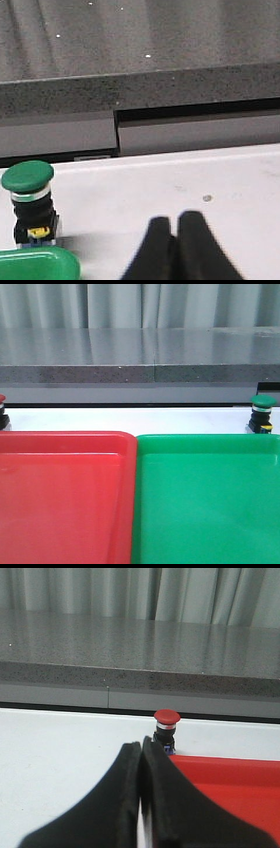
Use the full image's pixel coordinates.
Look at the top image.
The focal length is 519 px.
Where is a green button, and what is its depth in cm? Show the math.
Position in the image: (30, 202)
Opposite edges: (26, 162), (33, 244)
Span in the image = sqrt((33 - 26)^2 + (244 - 162)^2) = 82 px
Real span: about 6.2 cm
Depth = focal length * real span / span in the image = 519 * 6.2 / 82 = 39.2 cm
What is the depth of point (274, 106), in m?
0.564
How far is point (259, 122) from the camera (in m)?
0.560
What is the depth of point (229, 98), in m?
0.531
